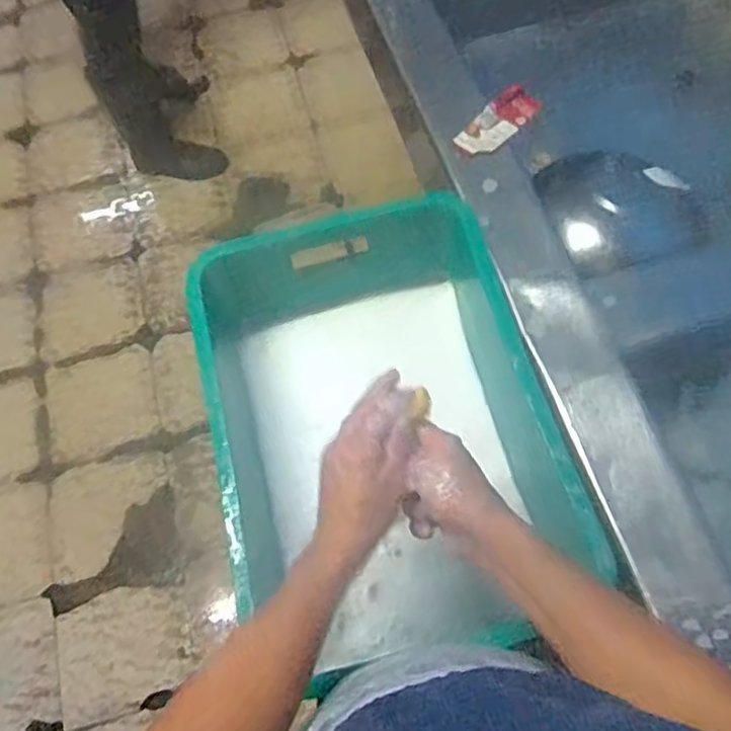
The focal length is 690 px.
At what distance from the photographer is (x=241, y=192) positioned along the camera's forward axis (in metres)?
2.145

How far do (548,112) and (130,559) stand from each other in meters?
1.435

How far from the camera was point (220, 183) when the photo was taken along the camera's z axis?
2.201 m

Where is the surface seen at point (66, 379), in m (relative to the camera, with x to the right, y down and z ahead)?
(-0.836, 0.038, 1.915)

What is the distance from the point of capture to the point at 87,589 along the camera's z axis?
63.62 inches

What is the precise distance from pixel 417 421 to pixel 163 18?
2.405 m

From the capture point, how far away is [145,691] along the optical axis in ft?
4.927

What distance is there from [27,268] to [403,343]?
1.554 metres

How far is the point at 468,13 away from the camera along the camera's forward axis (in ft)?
4.816

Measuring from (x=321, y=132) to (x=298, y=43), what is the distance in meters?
0.387

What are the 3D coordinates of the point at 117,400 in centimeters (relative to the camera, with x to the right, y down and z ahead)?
(-67.1, 9.5, 185.9)

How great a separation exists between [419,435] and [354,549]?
0.119 m

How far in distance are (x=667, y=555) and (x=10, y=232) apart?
2122mm

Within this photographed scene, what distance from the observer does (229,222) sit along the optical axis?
6.959 feet

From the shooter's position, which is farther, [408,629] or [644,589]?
[408,629]

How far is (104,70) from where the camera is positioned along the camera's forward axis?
78.49 inches

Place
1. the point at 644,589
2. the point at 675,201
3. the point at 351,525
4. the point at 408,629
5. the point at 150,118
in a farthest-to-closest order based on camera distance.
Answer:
the point at 150,118 → the point at 675,201 → the point at 408,629 → the point at 644,589 → the point at 351,525

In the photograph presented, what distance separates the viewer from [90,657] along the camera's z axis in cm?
156.0

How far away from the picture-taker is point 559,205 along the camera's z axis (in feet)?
3.457

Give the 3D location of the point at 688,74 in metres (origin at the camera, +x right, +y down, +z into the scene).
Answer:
(0.691, -0.621, 1.464)

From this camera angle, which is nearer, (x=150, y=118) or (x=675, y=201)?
(x=675, y=201)

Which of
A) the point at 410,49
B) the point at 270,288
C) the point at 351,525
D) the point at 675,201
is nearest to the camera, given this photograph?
the point at 351,525
